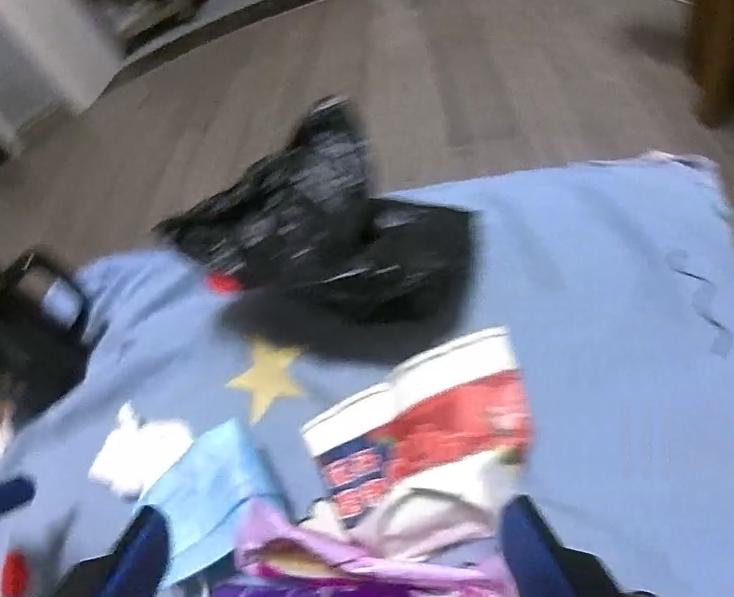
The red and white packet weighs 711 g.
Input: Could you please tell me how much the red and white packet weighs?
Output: It weighs 711 g.
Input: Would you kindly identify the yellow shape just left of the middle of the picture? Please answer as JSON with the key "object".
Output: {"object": "star"}
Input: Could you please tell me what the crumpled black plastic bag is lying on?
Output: The crumpled black plastic bag is lying on a blue sheet.
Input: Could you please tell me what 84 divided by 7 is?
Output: 84 divided by 7 is 12.
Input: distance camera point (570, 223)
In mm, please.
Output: 253
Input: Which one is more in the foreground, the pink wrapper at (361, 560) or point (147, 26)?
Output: pink wrapper at (361, 560)
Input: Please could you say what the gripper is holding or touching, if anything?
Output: The gripper's fingers are apart with a pink and purple item between them, but it isn't clear whether they are touching it.
